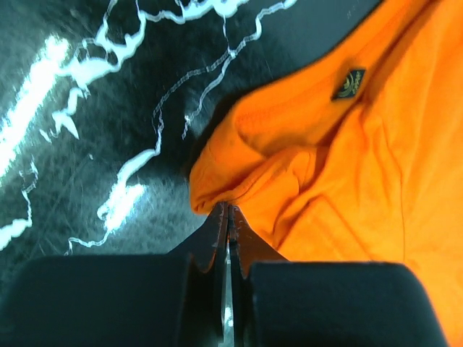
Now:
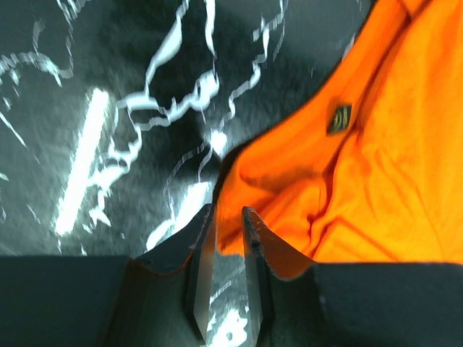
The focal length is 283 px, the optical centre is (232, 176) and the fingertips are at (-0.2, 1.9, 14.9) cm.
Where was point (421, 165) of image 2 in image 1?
[412, 154]
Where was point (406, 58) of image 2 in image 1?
[429, 33]
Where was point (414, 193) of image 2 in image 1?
[397, 183]
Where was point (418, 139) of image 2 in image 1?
[417, 126]
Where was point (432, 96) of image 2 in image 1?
[440, 83]
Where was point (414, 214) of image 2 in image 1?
[392, 205]
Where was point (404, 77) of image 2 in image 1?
[423, 53]
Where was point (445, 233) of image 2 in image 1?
[410, 231]
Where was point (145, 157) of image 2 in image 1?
[143, 58]
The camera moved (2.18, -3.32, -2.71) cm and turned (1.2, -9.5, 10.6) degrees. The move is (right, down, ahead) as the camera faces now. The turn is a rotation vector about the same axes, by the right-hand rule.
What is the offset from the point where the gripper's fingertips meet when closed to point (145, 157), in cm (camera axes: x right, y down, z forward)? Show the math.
Match in image 1: (143, 58)
Lens distortion: small
With the camera's turn undone = (143, 58) rotated by (-1.2, 9.5, -10.6) degrees = (174, 83)
Disparity in y = 83 - 157 = -74 px
Pixels from centre = 83 - 176 = -93 px
Depth = (focal length * move down - pixels from centre * move ahead) / disparity = (283 * (-3.32) - (-93) * (-2.71)) / (-74) = (-939.56 - 252.03) / (-74) = -1191.59 / (-74) = 16.1 cm
Right of the camera = (x - centre x) * depth / focal length = (145 - 232) * 16.1 / 283 = -4.9 cm
Down from the camera = (y - centre y) * depth / focal length = (157 - 176) * 16.1 / 283 = -1.1 cm
From the fingertips = (right, down, depth) - fingertips = (-4.9, -1.1, 16.1) - (-0.2, 1.9, 14.9) = (-4.7, -3.0, 1.2) cm
Between the fingers? no
